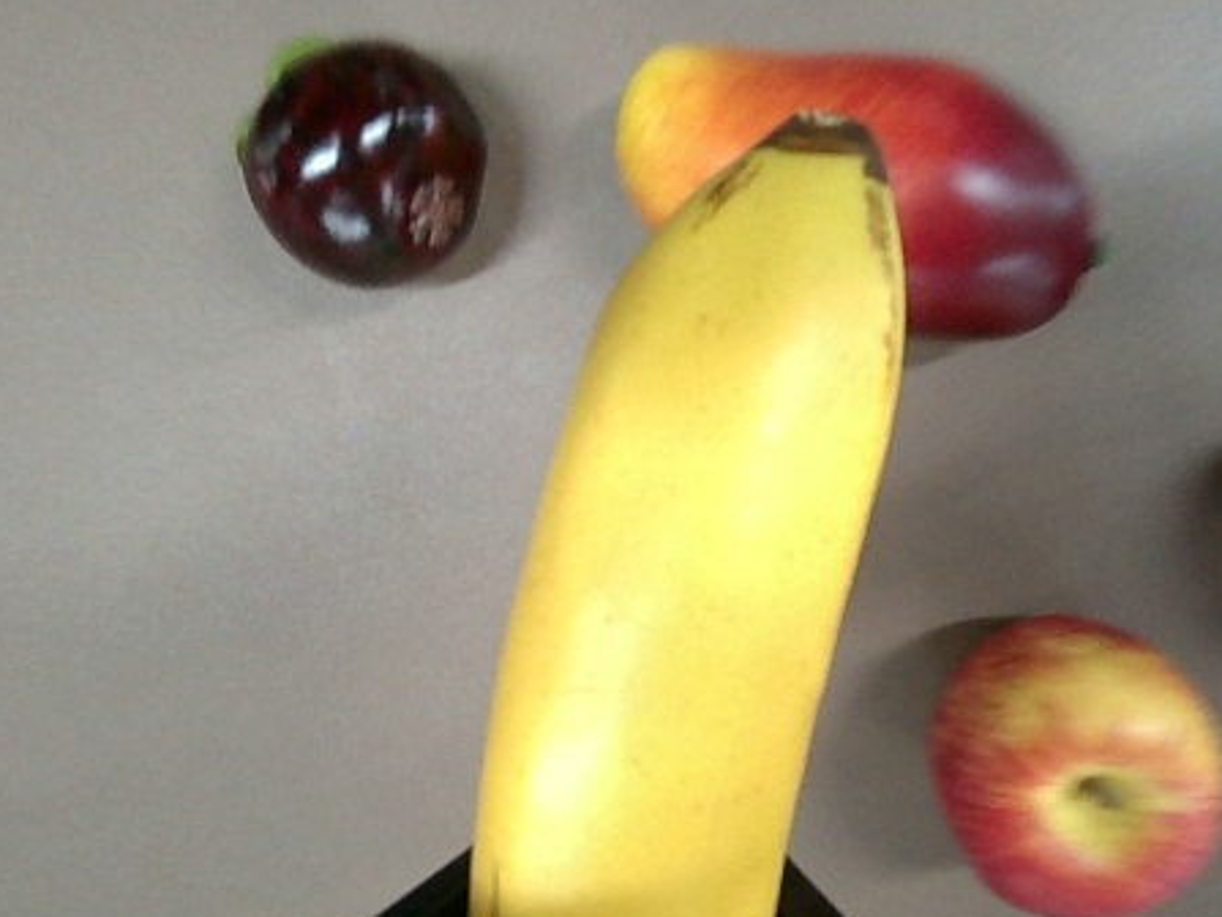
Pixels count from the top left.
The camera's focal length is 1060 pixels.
> Which side of the dark fruit at [361, 154], right or left as the camera sees it, would you poke so that it slides farther from the apple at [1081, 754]?
right
> Which arrow key, left or right, moves a cursor on this image from the apple toward the dark fruit at [361, 154]?
left
> To touch the banana, would the camera have to travel farther than the dark fruit at [361, 154] is from it?
no
> Suppose a leash fixed at the camera lets a toy go as far as the banana at most. Could the toy get to the apple?
no
